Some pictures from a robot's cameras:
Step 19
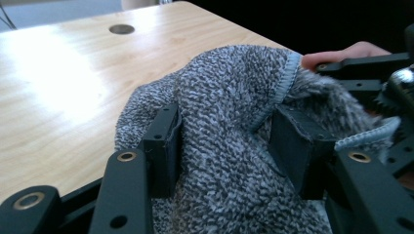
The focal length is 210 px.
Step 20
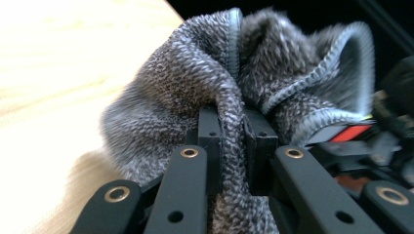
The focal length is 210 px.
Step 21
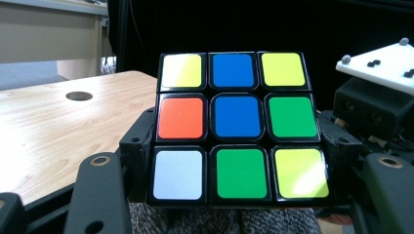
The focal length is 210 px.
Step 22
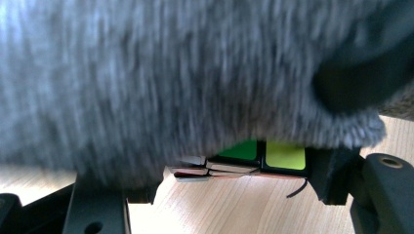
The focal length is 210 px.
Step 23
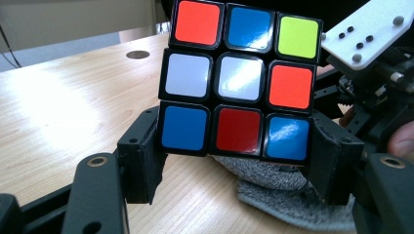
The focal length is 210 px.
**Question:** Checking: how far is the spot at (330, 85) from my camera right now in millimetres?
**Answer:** 220 mm

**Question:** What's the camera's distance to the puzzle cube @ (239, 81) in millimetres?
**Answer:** 87 mm

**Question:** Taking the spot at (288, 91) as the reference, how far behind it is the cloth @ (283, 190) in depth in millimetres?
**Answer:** 107 mm

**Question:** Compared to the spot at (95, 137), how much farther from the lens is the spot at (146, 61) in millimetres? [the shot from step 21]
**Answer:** 1137 mm

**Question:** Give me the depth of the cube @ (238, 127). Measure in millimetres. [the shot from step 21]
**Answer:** 83 mm

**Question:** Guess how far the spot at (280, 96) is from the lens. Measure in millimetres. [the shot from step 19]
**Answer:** 96 mm

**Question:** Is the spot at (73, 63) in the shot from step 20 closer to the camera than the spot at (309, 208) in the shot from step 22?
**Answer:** No

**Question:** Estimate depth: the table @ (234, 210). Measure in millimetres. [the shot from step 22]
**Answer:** 163 mm

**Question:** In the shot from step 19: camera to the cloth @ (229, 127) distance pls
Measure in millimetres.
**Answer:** 92 mm

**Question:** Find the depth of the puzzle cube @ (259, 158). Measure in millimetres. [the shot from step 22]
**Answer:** 86 mm

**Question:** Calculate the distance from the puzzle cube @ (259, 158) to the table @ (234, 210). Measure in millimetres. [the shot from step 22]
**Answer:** 95 mm

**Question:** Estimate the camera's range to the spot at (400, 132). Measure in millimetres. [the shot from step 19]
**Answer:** 122 mm

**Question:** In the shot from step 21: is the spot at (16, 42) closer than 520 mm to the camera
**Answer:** No

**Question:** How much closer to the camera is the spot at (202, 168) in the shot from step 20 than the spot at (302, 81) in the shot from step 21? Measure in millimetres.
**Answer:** 23 mm

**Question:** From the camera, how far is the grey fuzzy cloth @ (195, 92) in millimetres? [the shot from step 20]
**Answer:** 102 mm

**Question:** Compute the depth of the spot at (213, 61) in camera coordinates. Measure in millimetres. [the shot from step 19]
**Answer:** 101 mm

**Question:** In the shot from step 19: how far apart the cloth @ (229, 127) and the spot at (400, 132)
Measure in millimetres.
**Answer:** 108 mm

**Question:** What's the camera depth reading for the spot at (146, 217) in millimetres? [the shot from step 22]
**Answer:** 172 mm

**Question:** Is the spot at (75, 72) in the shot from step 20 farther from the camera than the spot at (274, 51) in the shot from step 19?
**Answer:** Yes

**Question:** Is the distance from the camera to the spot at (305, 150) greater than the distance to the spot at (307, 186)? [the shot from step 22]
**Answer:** No

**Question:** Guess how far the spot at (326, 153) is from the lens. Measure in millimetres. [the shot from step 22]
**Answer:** 76 mm

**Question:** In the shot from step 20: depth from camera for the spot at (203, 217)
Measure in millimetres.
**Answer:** 49 mm

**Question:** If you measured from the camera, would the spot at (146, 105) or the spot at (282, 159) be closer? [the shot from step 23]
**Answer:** The spot at (282, 159)

